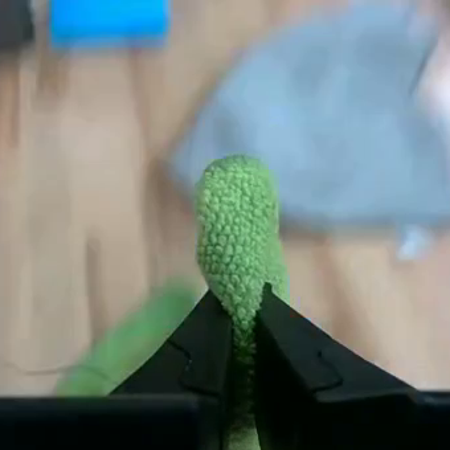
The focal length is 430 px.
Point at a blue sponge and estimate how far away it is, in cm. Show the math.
Pixel: (89, 21)
Edges: (50, 23), (167, 23)
Size in the image = 167 - 50 = 117 px
Real size ~ 10.5 cm
Depth = focal length * real size / size in the image = 430 * 10.5 / 117 = 38.6 cm
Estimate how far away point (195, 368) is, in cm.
6.4
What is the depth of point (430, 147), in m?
0.359
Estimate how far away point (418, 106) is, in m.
0.399
